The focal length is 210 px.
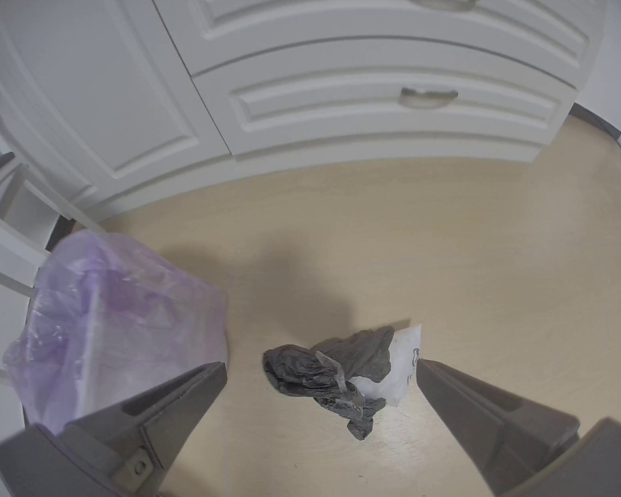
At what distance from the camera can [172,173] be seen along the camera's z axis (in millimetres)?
458

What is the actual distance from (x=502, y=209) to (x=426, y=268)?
25.5 centimetres

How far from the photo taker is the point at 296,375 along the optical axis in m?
0.148

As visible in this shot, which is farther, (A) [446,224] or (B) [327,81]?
(A) [446,224]

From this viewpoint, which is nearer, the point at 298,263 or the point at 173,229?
the point at 298,263

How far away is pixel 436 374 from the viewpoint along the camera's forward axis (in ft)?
0.227

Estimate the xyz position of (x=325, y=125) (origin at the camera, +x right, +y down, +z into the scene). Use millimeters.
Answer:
(29, -238, 370)

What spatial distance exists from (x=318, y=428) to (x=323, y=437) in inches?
0.62

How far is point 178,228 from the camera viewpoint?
0.464 metres

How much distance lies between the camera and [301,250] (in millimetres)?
377

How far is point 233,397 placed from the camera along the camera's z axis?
0.888 feet

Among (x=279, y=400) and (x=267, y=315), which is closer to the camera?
(x=279, y=400)

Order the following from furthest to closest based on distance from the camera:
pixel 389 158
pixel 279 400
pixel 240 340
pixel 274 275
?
1. pixel 389 158
2. pixel 274 275
3. pixel 240 340
4. pixel 279 400

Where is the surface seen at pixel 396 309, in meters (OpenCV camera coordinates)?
(0.133, 0.093, 0.297)

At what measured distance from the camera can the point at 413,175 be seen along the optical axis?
0.418 meters

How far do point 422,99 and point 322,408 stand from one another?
1.771ft

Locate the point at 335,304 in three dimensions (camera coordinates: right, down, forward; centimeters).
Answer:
(4.0, 8.8, 31.8)

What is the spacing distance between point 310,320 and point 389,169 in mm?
360

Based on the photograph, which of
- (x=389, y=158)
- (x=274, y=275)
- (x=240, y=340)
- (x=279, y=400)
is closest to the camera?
(x=279, y=400)

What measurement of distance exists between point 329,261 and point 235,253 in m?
0.187

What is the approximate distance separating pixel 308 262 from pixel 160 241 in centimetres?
39.2

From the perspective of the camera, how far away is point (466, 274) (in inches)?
11.79

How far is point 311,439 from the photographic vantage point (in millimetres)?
225
